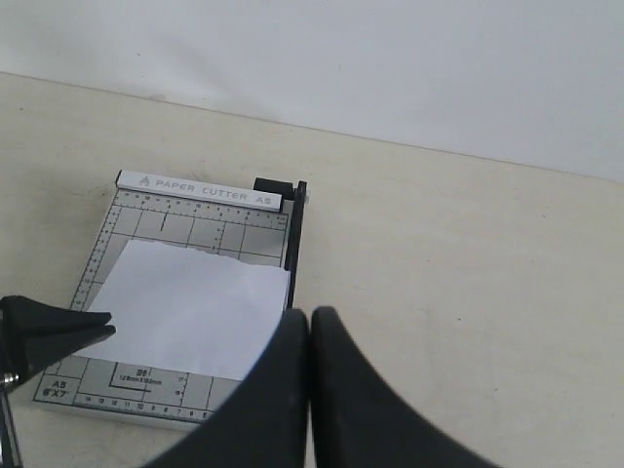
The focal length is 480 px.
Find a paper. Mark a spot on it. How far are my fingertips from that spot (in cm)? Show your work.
Where the fingertips would meet: pixel (307, 344), depth ≈ 12.1 cm
Paper: pixel (193, 311), depth ≈ 42.3 cm
Ahead = object depth - fingertip depth = 42.3 - 12.1 = 30.2 cm
Right of the fingertips ≈ -9.9 cm
Down from the fingertips ≈ 5.7 cm
Distance = sqrt(ahead^2 + right^2 + down^2) = sqrt(30.2^2 + (-9.9)^2 + 5.7^2) = 32.3 cm
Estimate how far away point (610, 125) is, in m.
0.529
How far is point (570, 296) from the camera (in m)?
0.510
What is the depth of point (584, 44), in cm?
45.1
